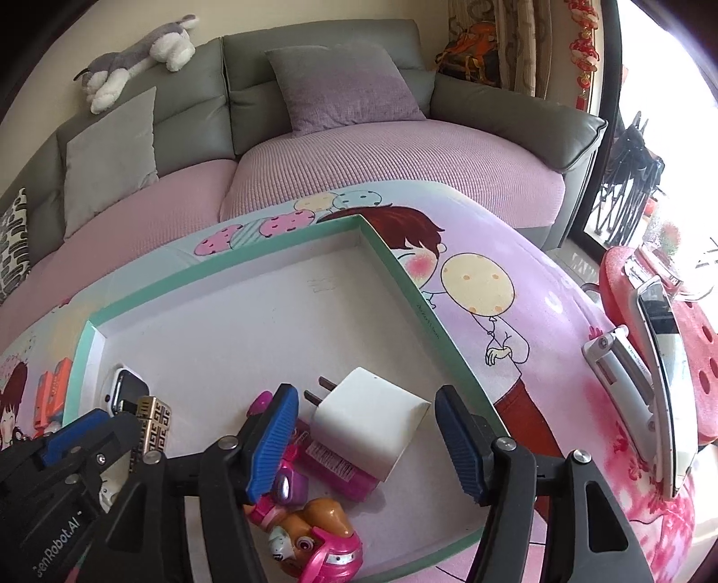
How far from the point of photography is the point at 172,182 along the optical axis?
1.700ft

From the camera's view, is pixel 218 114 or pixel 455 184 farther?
pixel 218 114

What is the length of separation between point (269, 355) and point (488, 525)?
15.7cm

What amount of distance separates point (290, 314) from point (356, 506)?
5.27 inches

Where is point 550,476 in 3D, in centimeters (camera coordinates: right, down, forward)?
(5.8, 5.0, 6.0)

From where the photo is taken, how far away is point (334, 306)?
19.6cm

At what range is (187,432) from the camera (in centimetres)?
13.8

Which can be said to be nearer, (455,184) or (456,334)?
(456,334)

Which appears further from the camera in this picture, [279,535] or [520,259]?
[520,259]

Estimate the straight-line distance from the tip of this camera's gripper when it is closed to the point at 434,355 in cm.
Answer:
5.1

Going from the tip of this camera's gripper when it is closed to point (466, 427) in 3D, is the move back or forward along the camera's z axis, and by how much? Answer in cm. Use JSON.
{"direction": "back", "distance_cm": 4.5}

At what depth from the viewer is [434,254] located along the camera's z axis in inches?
8.70

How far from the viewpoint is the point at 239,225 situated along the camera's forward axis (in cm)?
29.6

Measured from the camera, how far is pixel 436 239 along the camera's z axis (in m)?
0.23

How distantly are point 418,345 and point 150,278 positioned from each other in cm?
29.7

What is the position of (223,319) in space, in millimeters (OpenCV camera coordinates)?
(-109, 2, 194)

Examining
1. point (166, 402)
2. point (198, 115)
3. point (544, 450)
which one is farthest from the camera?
point (198, 115)

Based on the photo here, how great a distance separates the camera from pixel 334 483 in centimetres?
11.3

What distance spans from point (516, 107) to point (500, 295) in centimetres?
76.5

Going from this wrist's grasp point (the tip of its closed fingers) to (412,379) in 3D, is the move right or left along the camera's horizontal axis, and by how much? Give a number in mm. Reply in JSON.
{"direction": "right", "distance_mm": 27}

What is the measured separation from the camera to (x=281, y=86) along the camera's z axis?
0.57m

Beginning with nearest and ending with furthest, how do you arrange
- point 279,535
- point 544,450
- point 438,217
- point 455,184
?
1. point 279,535
2. point 544,450
3. point 438,217
4. point 455,184

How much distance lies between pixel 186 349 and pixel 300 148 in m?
0.50

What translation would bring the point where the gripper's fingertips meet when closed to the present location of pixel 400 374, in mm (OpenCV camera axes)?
(21, -3, 30)

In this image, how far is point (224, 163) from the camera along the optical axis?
664 mm

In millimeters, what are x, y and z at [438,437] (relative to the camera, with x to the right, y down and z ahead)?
(39, 64, 133)

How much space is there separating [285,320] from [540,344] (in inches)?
7.02
